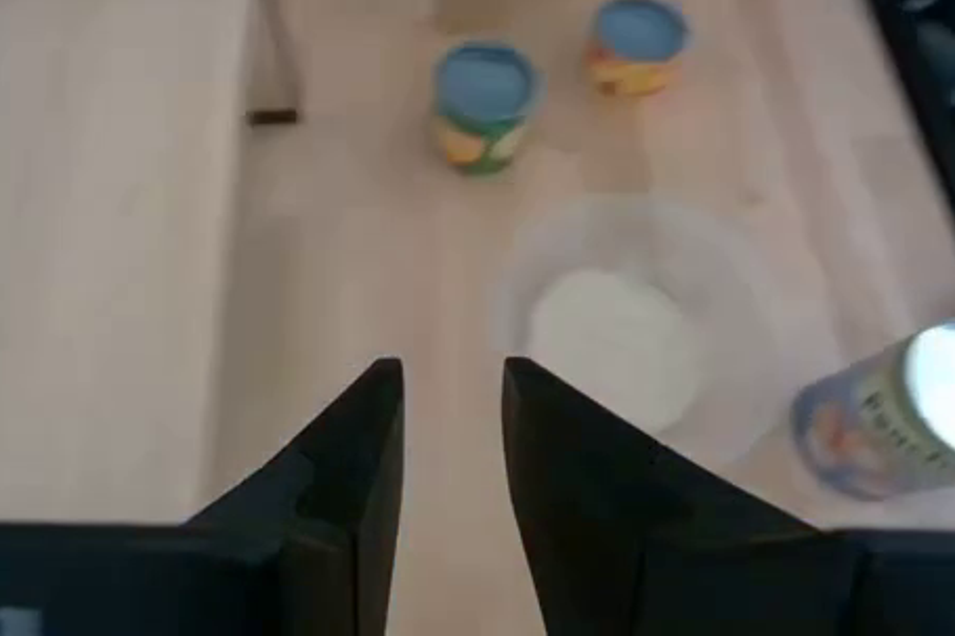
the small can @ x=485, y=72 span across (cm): 5.5
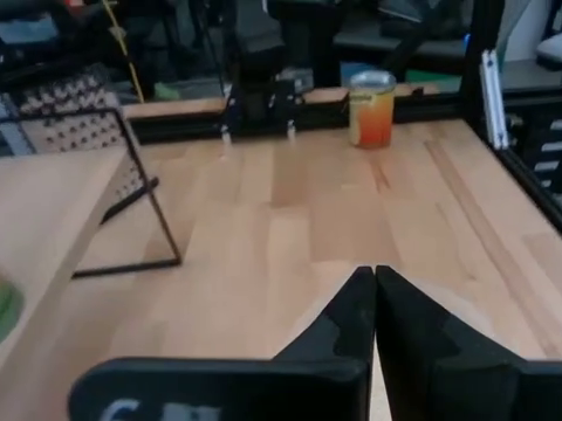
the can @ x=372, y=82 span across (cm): 6.3
